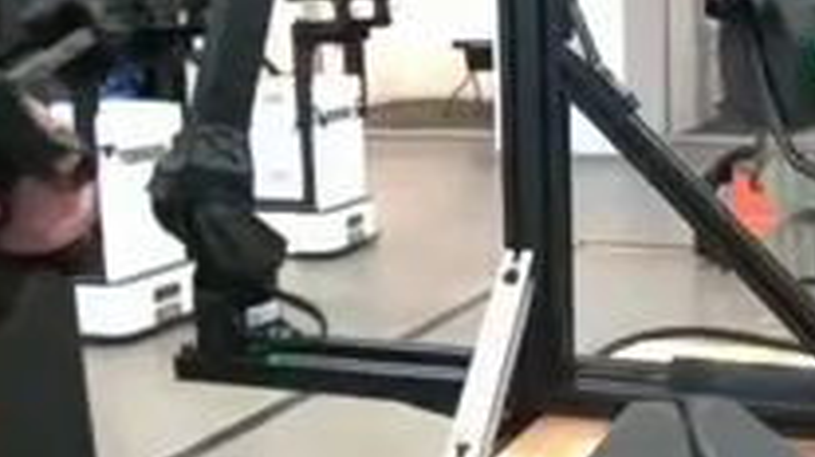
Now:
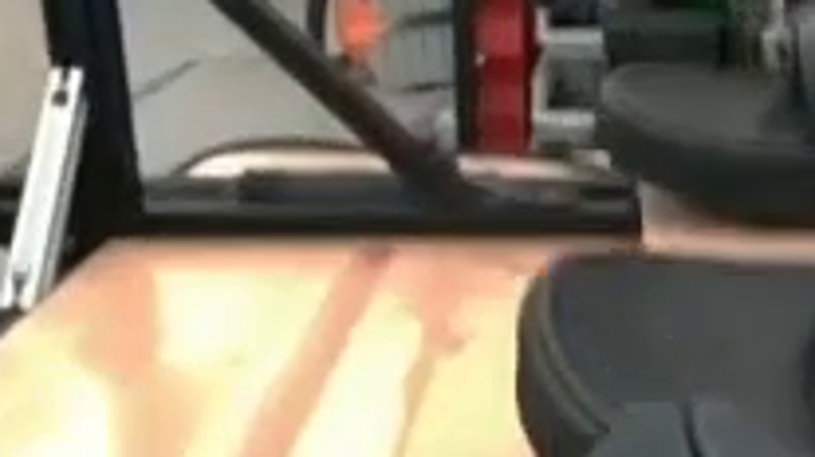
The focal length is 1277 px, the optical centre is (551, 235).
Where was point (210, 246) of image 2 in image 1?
hidden
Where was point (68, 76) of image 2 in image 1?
[520, 257]
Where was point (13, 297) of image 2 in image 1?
out of view
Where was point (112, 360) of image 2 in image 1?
out of view
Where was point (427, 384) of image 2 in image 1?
out of view
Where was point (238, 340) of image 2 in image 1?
out of view
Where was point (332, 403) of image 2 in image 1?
out of view
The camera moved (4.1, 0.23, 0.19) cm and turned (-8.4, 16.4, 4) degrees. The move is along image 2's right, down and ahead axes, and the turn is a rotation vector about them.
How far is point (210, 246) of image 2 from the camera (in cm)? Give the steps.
In image 1: hidden, so can't triangulate
Estimated depth ≈ 78.5 cm
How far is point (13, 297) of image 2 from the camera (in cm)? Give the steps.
In image 1: out of view, so can't triangulate
Estimated depth ≈ 70.2 cm
